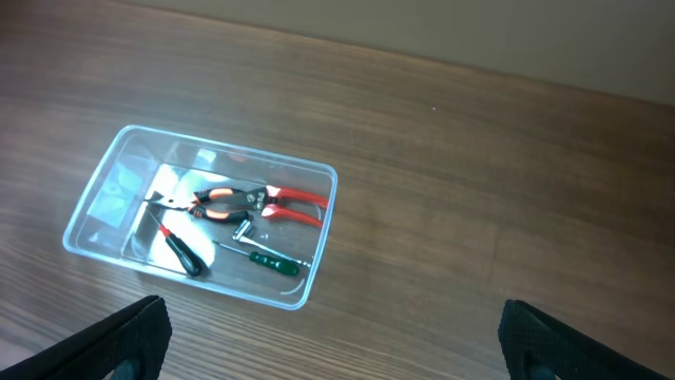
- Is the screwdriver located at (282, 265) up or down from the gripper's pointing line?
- It's down.
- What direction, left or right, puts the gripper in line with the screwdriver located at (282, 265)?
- Left for the screwdriver located at (282, 265).
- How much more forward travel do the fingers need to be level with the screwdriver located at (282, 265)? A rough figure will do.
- Still 32 centimetres.
